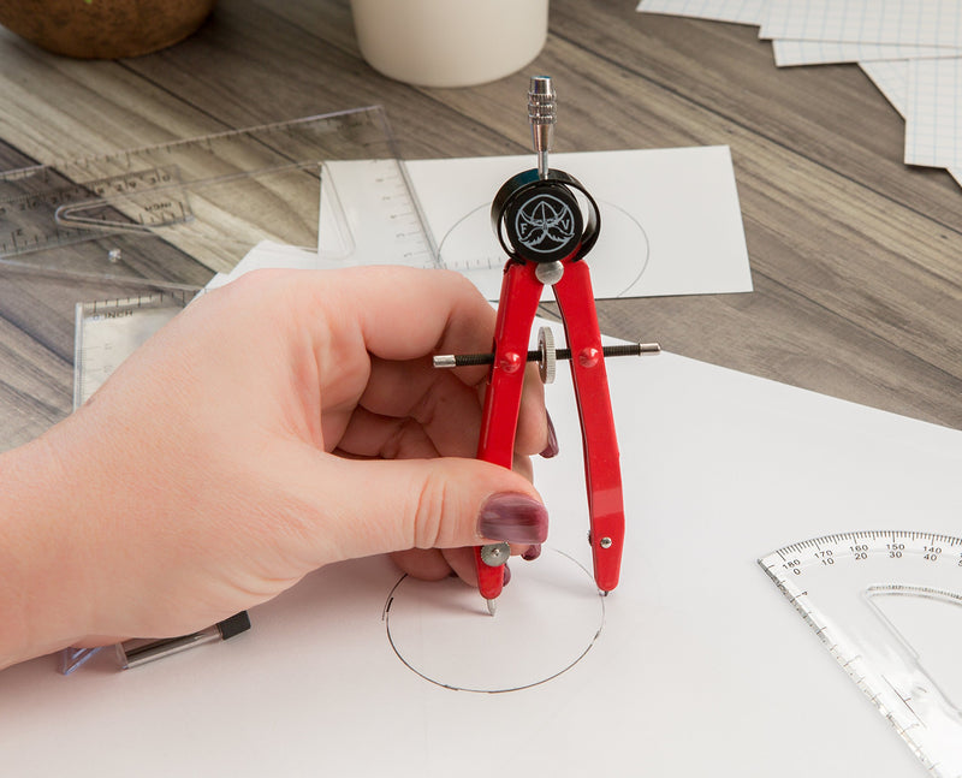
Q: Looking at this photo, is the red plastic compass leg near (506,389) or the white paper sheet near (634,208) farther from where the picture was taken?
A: the white paper sheet
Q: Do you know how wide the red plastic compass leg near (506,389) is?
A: about 0.3 in
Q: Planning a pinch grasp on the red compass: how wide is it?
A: about 2.1 in
